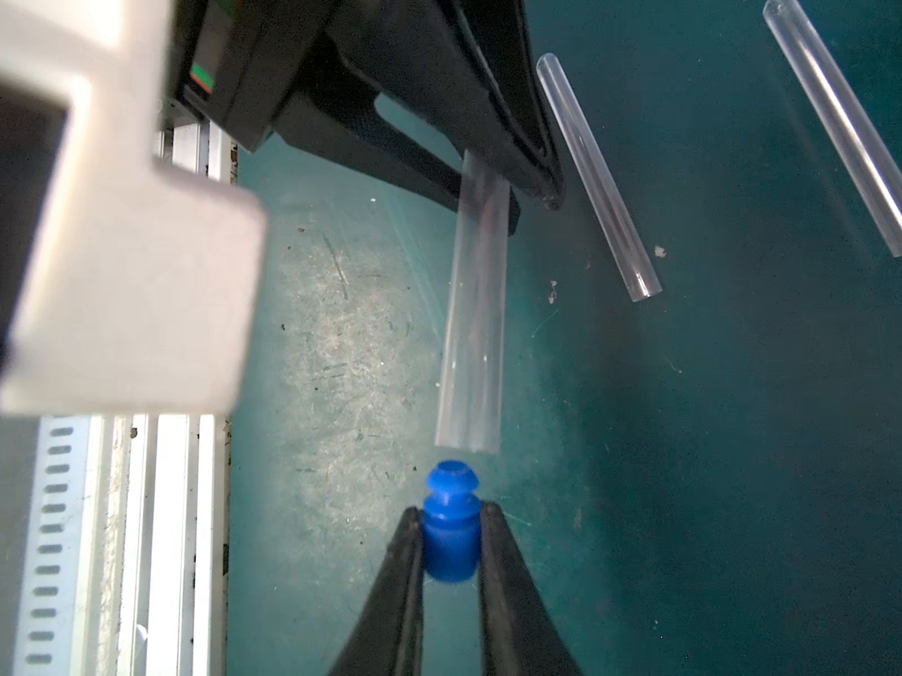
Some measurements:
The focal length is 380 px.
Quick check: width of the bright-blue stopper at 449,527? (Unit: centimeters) approx. 1.3 cm
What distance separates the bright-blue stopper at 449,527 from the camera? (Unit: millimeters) approx. 85 mm
